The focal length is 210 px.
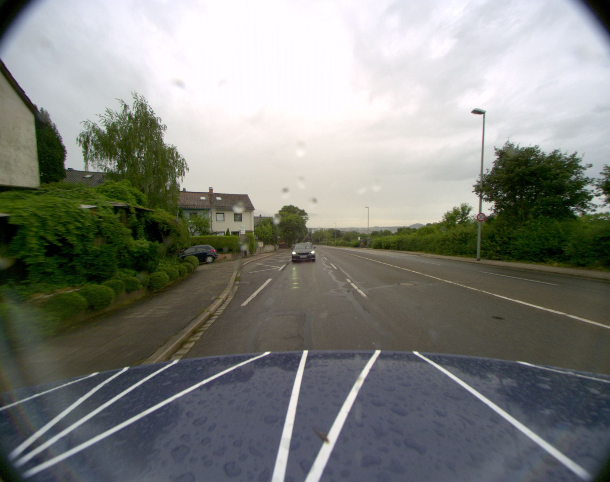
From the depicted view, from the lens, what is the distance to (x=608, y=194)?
33.4ft

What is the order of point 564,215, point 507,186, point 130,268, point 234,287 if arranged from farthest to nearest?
point 507,186 → point 564,215 → point 234,287 → point 130,268

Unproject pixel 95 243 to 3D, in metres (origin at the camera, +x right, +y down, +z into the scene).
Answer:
(-4.68, 0.01, 4.76)

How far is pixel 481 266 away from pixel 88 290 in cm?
1842

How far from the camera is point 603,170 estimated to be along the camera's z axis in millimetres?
10638

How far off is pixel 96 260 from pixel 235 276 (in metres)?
6.02

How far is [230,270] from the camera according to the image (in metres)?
12.5

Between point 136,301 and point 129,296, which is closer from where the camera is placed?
point 129,296

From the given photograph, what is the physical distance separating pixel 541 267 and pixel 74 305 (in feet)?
63.1

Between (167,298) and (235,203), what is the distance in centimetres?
2890

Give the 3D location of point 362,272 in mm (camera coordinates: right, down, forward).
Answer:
(2981, 1518, 11292)

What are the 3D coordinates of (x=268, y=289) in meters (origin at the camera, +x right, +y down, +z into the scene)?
(-1.35, 1.66, 7.70)

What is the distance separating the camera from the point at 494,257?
15.2 meters

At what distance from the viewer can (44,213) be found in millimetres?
3903

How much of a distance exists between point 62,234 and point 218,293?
388cm

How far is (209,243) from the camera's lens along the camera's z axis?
59.8 feet

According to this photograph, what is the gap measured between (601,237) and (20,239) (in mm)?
18838

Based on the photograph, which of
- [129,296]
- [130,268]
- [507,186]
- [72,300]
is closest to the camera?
[72,300]

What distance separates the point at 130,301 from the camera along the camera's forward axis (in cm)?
548

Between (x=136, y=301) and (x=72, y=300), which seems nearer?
(x=72, y=300)

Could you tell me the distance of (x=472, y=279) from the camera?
8.90m

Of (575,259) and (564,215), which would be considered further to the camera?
(564,215)

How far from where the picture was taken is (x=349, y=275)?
34.5ft
